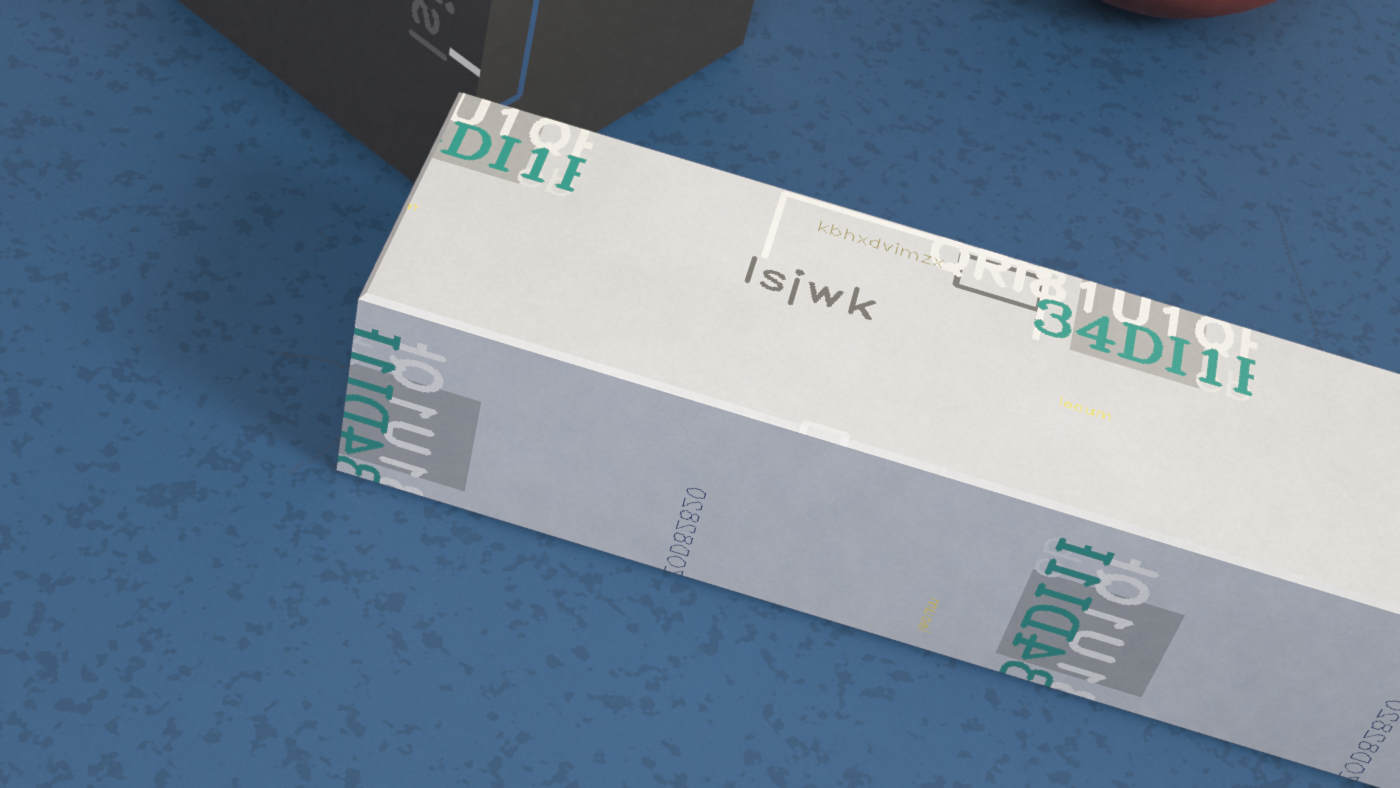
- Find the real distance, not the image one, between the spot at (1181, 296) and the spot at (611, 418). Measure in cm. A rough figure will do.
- Just about 13 centimetres.
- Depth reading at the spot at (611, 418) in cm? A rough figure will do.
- I'd say 34 centimetres.
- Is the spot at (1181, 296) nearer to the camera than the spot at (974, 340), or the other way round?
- Going with the spot at (974, 340).
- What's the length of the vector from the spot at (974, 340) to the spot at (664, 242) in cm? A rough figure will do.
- It's about 5 centimetres.
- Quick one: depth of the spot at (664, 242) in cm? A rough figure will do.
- About 36 centimetres from the camera.
